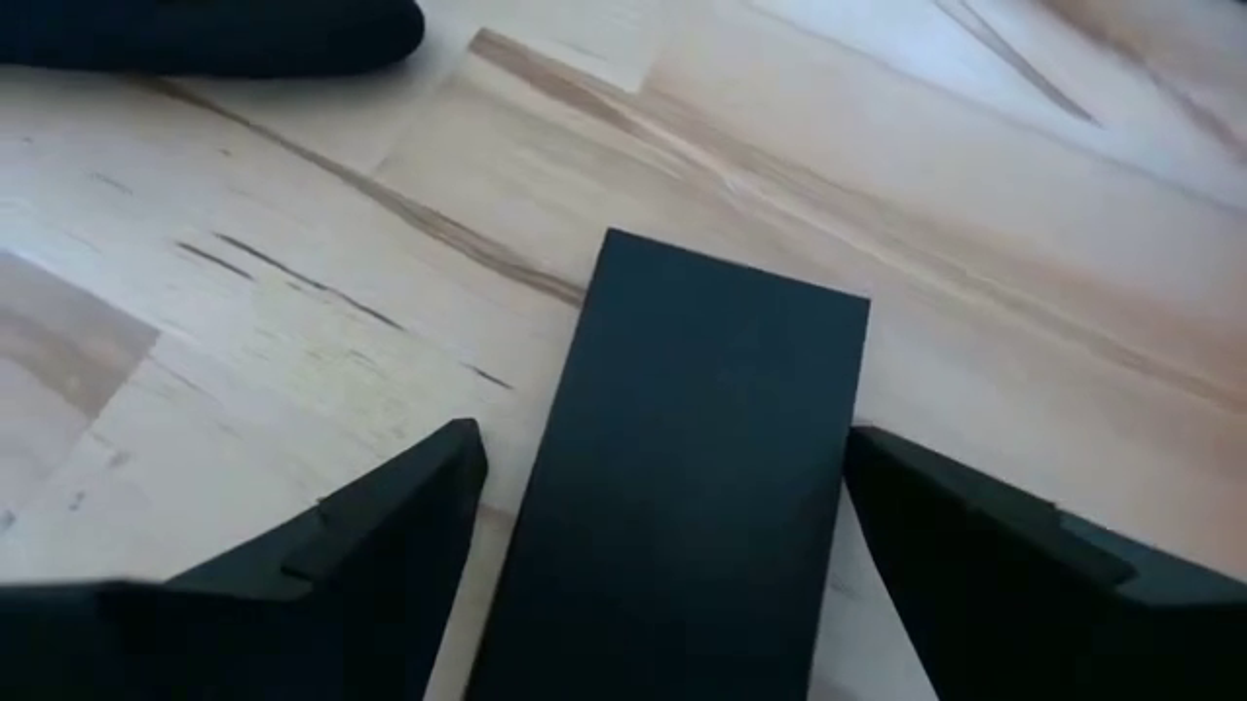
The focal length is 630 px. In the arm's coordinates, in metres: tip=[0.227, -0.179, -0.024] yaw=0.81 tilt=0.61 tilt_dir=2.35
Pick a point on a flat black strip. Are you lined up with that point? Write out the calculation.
Flat black strip: at (694, 468)
Going straight down, the gripper lands at: (679, 455)
Error right in the picture ≈ 0.001 m
Error up in the picture ≈ -0.003 m
Picture right, in the arm's axes = (cos(yaw), sin(yaw)) = (cos(0.81), sin(0.81)) = (0.689, 0.724)
Picture up, in the arm's axes = (-sin(yaw), cos(yaw)) = (-0.724, 0.689)
Move = error right × picture right + error up × picture up = 0.001 × (0.689, 0.724) + (-0.003) × (-0.724, 0.689) = (0.003, -0.001) m
New position = tip + move = (0.227, -0.179) + (0.003, -0.001) = (0.230, -0.180) m
Length of the move = √(0.003² + (-0.001)²) = 0.003 m
Lined up (within 0.02 m)? 0.003 < 0.02, so yes
